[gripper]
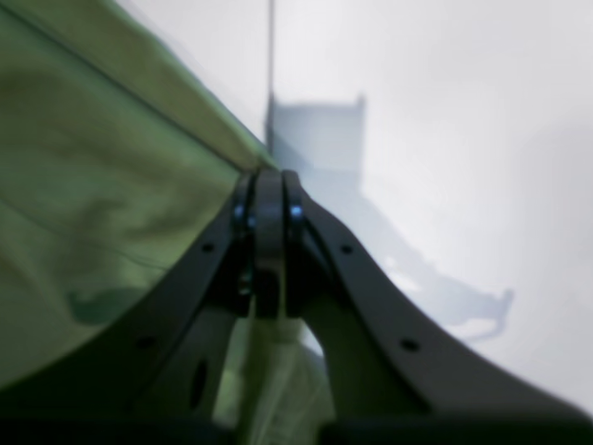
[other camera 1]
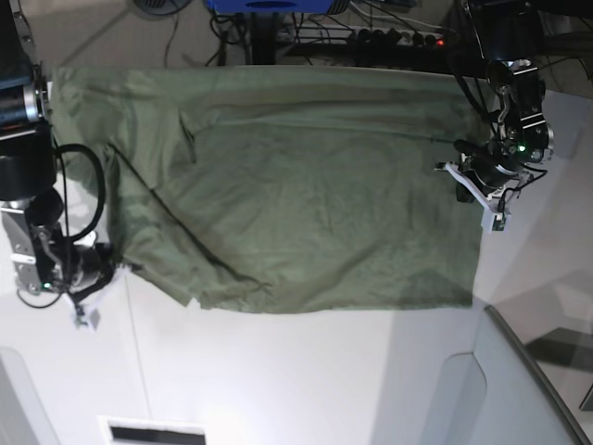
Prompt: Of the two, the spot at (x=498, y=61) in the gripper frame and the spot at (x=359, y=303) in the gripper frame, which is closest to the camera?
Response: spot at (x=359, y=303) in the gripper frame

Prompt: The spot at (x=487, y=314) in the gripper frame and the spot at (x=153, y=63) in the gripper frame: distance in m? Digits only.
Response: 0.180

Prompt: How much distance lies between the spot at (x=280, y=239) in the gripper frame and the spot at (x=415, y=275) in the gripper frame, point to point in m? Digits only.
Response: 0.093

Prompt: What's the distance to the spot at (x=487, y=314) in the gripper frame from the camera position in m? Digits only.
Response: 0.163

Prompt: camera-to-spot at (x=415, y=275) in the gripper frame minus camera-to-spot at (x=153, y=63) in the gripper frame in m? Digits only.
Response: 0.035

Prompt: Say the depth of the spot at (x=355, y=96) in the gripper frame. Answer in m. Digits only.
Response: 0.134

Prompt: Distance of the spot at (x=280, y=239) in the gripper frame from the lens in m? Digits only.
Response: 0.089

